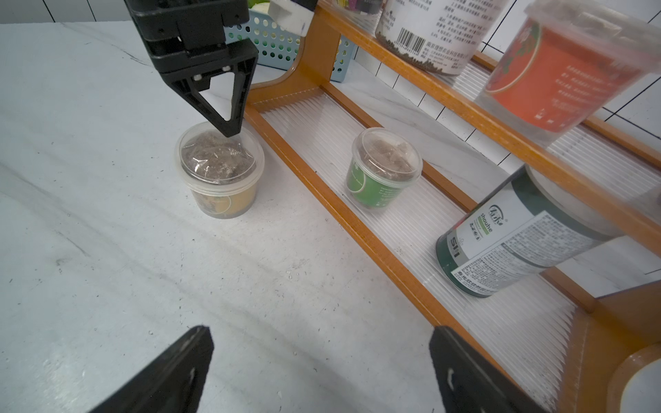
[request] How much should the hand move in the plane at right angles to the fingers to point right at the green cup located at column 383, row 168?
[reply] 2.4 inches right / 0.6 inches up
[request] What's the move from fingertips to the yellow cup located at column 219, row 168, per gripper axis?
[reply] 3.8 inches left / 0.9 inches up / 5.5 inches forward
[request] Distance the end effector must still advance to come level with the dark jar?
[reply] 3.8 inches
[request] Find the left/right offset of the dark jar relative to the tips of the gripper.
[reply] 6.2 inches right
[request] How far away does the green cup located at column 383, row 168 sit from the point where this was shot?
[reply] 9.3 inches
